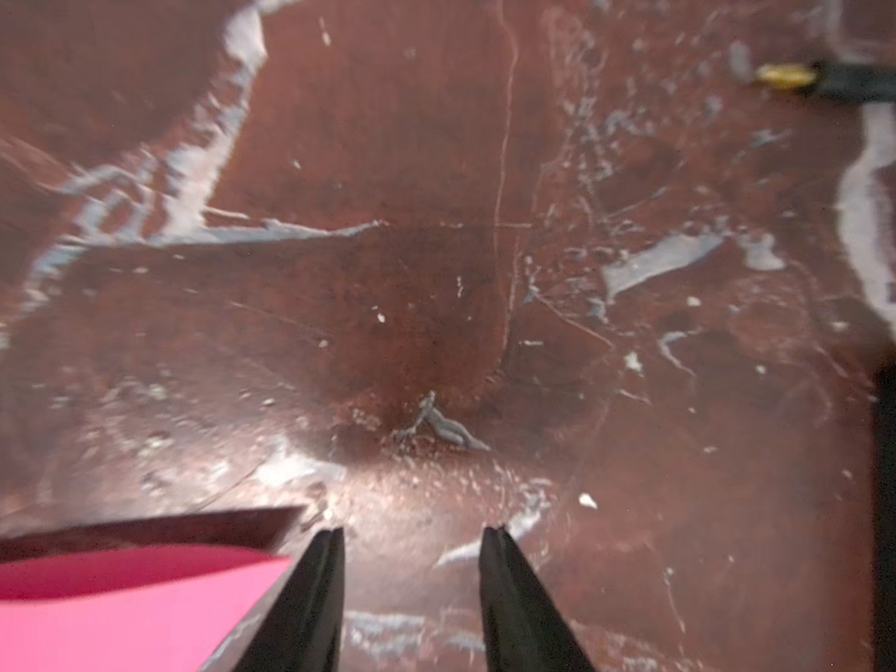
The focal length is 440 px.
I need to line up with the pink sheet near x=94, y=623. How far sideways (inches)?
left 3.4
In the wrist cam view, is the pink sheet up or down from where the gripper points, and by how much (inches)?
down 1.6
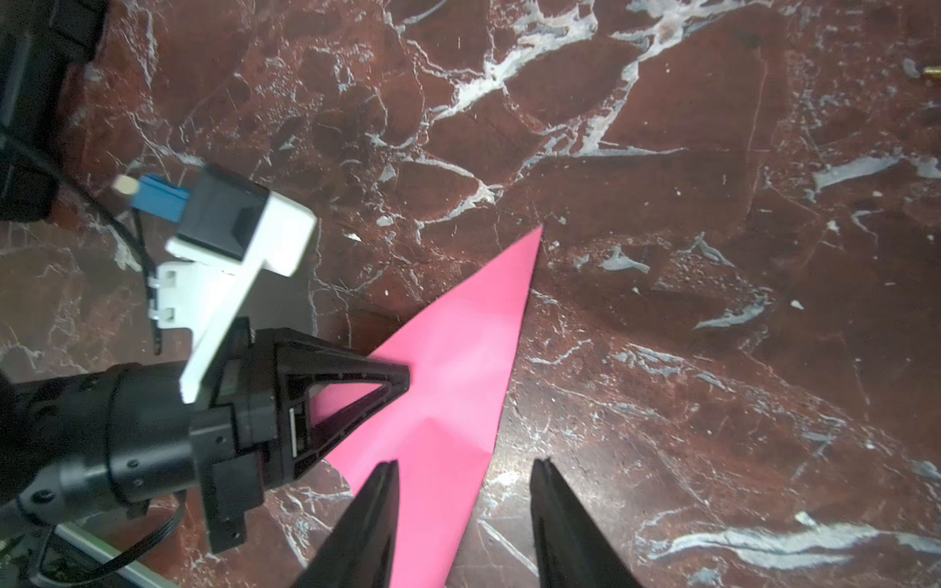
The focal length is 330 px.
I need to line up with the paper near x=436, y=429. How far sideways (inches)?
left 0.7
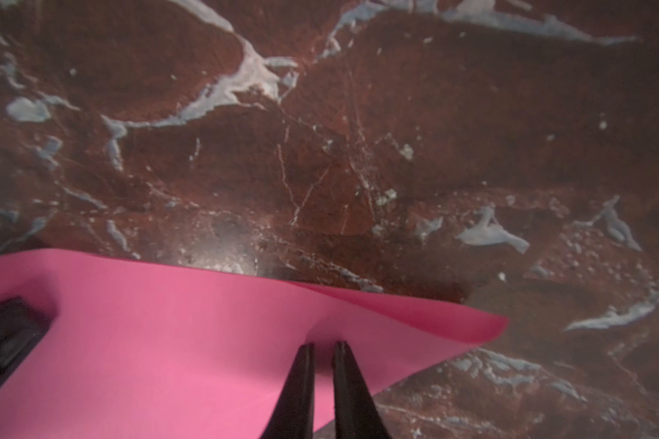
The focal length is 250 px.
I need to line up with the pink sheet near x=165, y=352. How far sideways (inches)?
left 2.4
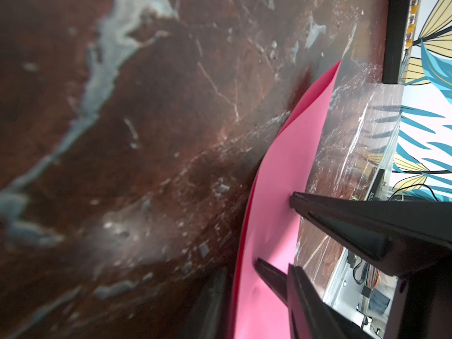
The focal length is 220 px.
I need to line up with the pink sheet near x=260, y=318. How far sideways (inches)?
right 0.1
